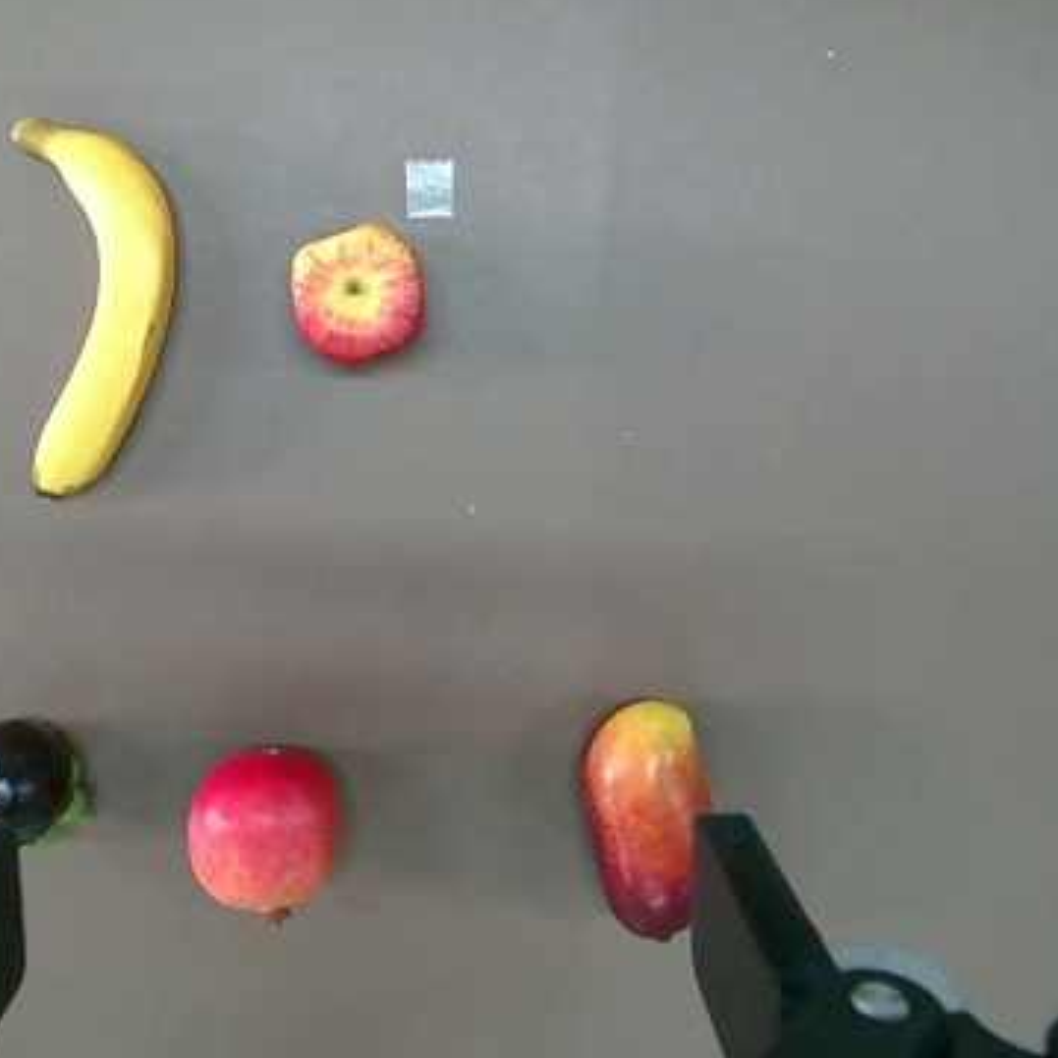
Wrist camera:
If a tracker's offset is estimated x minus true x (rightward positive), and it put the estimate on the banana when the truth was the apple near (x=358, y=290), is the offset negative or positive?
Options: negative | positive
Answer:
negative
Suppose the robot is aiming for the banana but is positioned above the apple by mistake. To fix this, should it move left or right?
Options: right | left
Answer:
left
